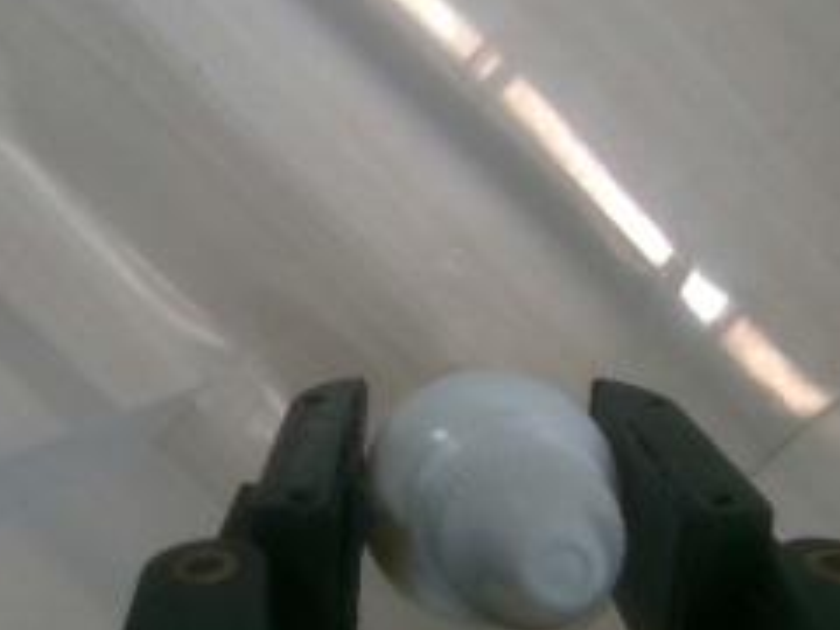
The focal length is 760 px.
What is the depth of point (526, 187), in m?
0.149
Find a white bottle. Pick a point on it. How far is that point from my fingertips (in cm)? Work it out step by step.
Where the fingertips would meet: pixel (464, 432), depth: about 11.2 cm
White bottle: pixel (495, 544), depth: about 7.5 cm
Ahead = object depth - fingertip depth = 7.5 - 11.2 = -3.7 cm
Right of the fingertips: about 0.0 cm
Down from the fingertips: about 0.9 cm
Straight-line distance = sqrt(ahead^2 + right^2 + down^2) = sqrt((-3.7)^2 + 0.0^2 + 0.9^2) = 3.8 cm
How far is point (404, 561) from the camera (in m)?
0.087
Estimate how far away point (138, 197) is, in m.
0.152
